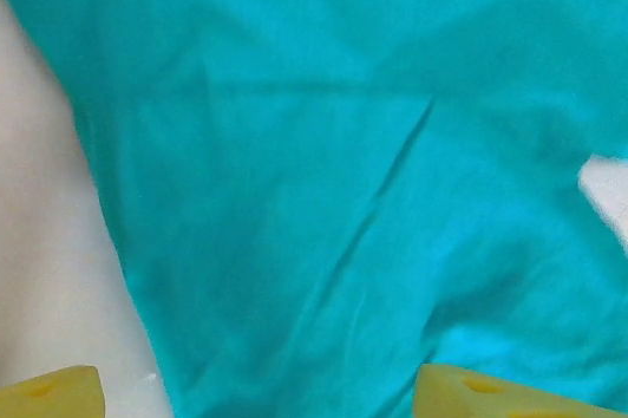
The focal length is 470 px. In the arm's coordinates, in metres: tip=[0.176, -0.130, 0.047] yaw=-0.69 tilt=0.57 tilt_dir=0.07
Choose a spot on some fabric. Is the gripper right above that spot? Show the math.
Fabric: pixel (340, 130)
Where the gripper would land: (210, 343)
Offset right in the picture ≈ 0.038 m
Offset up in the picture ≈ 0.056 m
Picture right, in the arm's axes = (cos(yaw), sin(yaw)) = (cos(-0.69), sin(-0.69)) = (0.771, -0.637)
Picture up, in the arm's axes = (-sin(yaw), cos(yaw)) = (0.637, 0.771)
Move = offset right · picture right + offset up · picture up = 0.038 · (0.771, -0.637) + 0.056 · (0.637, 0.771) = (0.065, 0.019) m
Target = tip + move = (0.176, -0.130) + (0.065, 0.019) = (0.241, -0.111) m
Length of the move = √(0.065² + 0.019²) = 0.068 m
Lined up (within 0.02 m)? 0.068 ≥ 0.02, so no
